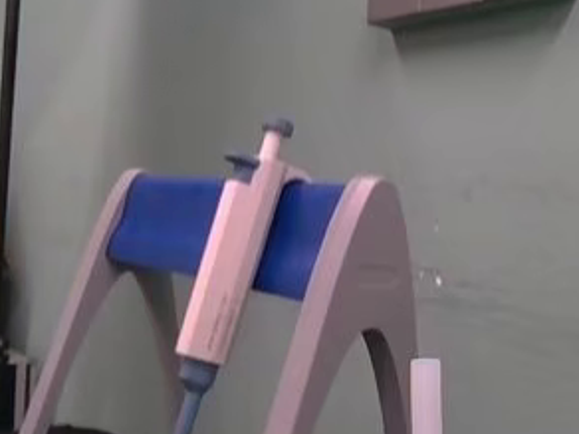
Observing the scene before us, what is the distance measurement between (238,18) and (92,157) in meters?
0.537

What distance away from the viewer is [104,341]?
1.593 m

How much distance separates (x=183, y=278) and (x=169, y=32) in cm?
59.8

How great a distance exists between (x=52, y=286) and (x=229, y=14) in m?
0.813

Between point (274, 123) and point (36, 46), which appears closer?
point (274, 123)

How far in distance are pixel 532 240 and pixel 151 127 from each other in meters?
0.831

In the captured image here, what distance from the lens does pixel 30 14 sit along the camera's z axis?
6.328 ft

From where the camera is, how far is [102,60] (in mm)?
1599

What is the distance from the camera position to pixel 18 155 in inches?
76.97

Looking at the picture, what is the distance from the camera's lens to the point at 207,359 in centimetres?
43.3

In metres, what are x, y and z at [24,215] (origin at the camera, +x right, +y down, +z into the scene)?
(-0.610, 0.000, 1.905)

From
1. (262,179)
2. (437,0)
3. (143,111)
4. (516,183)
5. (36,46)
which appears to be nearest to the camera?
(262,179)

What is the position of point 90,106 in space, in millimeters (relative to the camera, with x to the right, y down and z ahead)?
(-391, -217, 1633)

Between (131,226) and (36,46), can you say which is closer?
(131,226)

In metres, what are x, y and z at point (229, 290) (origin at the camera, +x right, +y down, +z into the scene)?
(-0.033, 0.041, 0.439)

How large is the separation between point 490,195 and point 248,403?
0.516 metres

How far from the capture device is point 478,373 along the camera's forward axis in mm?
803

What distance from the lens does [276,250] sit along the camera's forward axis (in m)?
0.452

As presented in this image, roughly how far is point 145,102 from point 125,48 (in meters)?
0.141

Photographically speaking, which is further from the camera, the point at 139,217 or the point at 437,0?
the point at 437,0

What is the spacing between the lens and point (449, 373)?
32.82 inches

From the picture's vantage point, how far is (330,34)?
3.408 ft

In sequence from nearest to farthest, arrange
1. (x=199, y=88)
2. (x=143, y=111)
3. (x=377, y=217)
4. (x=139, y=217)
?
1. (x=377, y=217)
2. (x=139, y=217)
3. (x=199, y=88)
4. (x=143, y=111)
